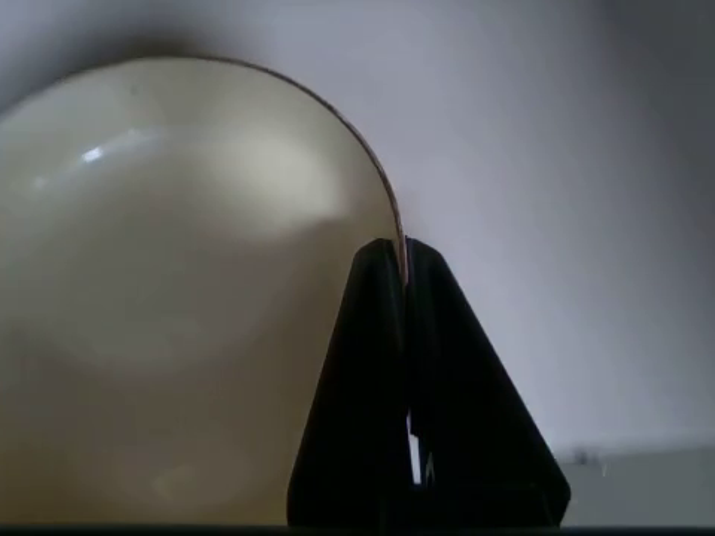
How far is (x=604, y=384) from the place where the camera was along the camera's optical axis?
0.187 metres

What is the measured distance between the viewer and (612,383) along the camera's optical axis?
187 mm

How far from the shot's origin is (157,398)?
173 millimetres

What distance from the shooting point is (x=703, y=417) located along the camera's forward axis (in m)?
0.184

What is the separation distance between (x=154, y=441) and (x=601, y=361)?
6.63 inches

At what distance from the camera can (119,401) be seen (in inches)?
6.77

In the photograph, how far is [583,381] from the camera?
0.612ft

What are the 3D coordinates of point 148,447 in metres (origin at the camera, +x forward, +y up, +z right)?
(0.170, -0.063, -0.073)

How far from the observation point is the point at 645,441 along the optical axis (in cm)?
18.4

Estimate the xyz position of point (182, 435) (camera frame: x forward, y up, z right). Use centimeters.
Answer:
(17.0, -5.8, -6.1)

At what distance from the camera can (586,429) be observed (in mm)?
184

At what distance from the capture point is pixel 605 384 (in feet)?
0.613

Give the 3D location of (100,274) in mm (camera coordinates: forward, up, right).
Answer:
(174, -2, -92)
